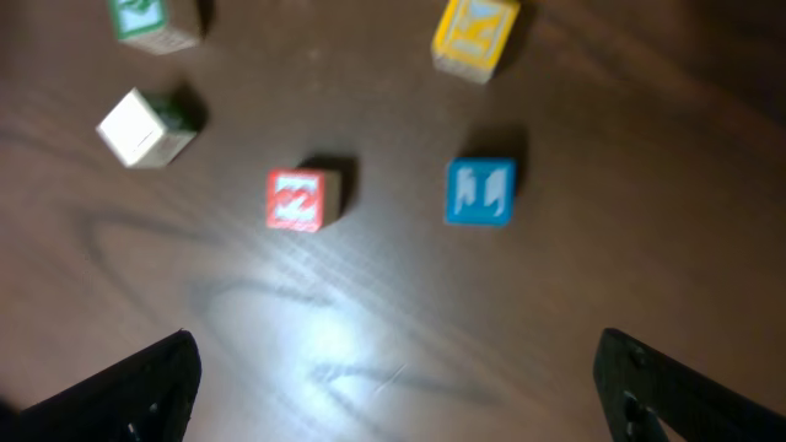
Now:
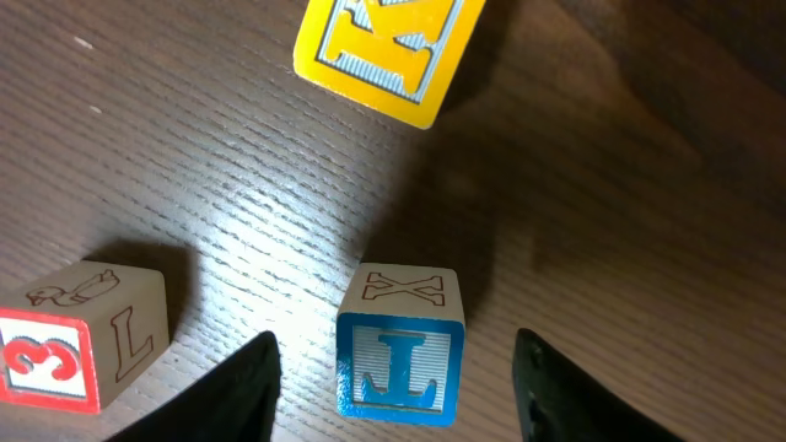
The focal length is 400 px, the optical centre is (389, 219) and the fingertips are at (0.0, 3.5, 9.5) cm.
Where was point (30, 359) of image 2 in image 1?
[289, 198]
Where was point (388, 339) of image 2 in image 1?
[474, 176]
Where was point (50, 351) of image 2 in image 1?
[300, 193]
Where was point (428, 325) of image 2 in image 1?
[494, 165]
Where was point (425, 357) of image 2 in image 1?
[493, 184]
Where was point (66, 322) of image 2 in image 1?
[312, 175]
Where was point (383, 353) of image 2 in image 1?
[472, 183]
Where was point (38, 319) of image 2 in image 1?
[297, 175]
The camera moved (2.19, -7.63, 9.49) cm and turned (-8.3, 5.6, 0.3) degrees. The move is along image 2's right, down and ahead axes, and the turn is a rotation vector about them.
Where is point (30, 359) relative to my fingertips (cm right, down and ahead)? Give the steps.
Same point in image 1: (289, 198)
Lens distortion: small
With the camera's turn undone = (289, 198) rotated by (8.3, -5.6, -0.3) degrees = (244, 138)
Disparity in y = 138 - 359 = -221 px
Pixels from centre = 138 - 219 = -81 px
Depth = (focal length * move down - pixels from centre * move ahead) / disparity = (400 * (-7.63) - (-81) * 9.49) / (-221) = (-3052 - (-768.69)) / (-221) = -2283.31 / (-221) = 10.3 cm
Right of the camera: about -9.4 cm
Down from the camera: about 3.6 cm
Offset = (right, down, depth) - fingertips = (-9.4, 3.6, 10.3) - (0.0, 3.5, 9.5) = (-9.4, 0.1, 0.8) cm
If I closed now, would that point be between the fingertips? no
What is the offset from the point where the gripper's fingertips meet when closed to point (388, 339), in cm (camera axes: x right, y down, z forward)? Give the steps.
Same point in image 1: (474, 176)
Lens distortion: small
With the camera's turn undone = (474, 176) rotated by (8.3, -5.6, -0.3) degrees = (435, 117)
Disparity in y = 117 - 339 = -222 px
Pixels from centre = 117 - 219 = -102 px
Depth = (focal length * move down - pixels from centre * move ahead) / disparity = (400 * (-7.63) - (-102) * 9.49) / (-222) = (-3052 - (-967.98)) / (-222) = -2084.02 / (-222) = 9.4 cm
Right of the camera = (x - centre x) * depth / focal length = (388 - 389) * 9.4 / 400 = 0.0 cm
Down from the camera = (y - centre y) * depth / focal length = (339 - 219) * 9.4 / 400 = 2.8 cm
Offset = (right, down, depth) - fingertips = (0.0, 2.8, 9.4) - (0.0, 3.5, 9.5) = (0.0, -0.7, -0.1) cm
If I closed now, would that point be between the fingertips? yes
